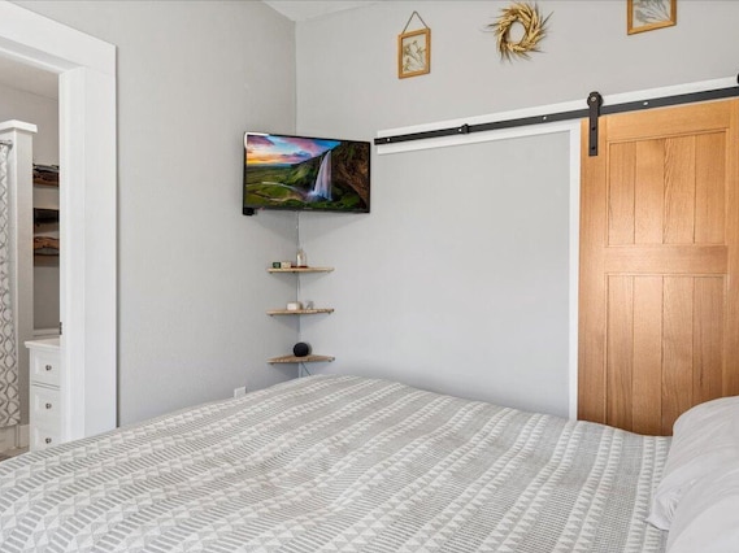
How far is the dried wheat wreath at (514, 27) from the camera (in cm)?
259.4
